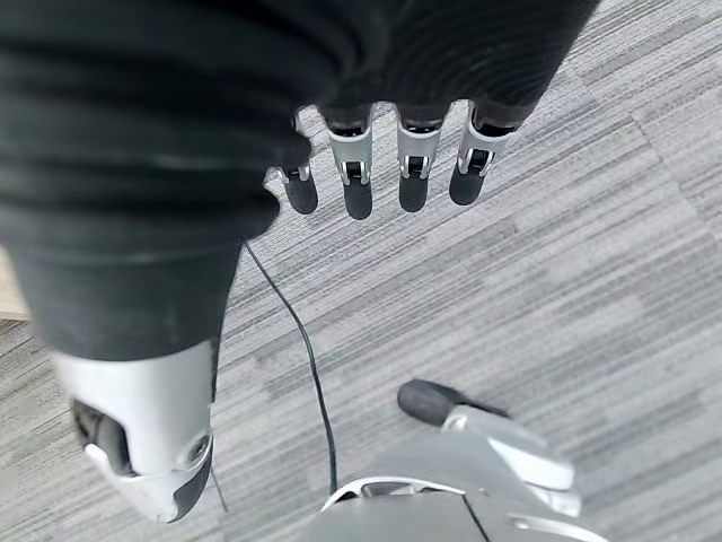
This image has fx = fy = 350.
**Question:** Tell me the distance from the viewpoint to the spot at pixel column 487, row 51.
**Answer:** 0.066 meters

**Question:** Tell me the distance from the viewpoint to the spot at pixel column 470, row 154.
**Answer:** 0.142 meters

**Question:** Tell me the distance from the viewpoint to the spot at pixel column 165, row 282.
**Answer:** 0.061 meters

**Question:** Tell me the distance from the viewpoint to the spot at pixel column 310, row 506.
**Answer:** 0.580 meters

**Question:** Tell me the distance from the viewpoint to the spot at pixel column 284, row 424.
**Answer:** 0.599 meters

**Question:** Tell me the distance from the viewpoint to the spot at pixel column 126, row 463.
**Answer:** 0.096 meters

